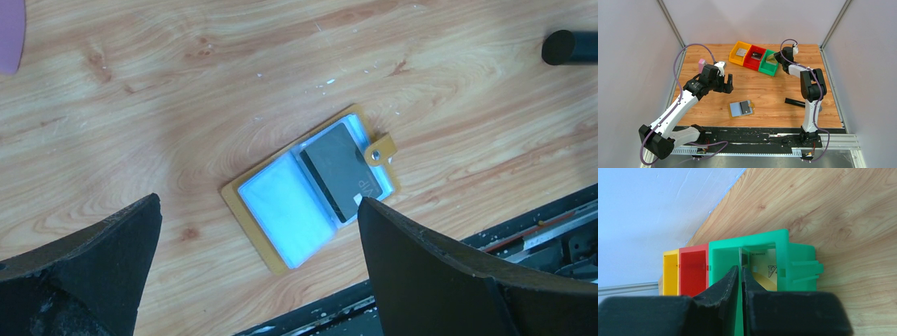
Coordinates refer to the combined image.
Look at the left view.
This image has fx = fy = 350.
How far must the fingertips go to be at the card holder at 287,201 (cm)? Return JSON. Answer: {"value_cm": 17.8}
right shift needed to reach the black rod at 569,48? Return JSON. Answer: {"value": true}
gripper pushed 38cm where it points... still short of the black rod at 569,48? Return JSON. Answer: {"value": false}
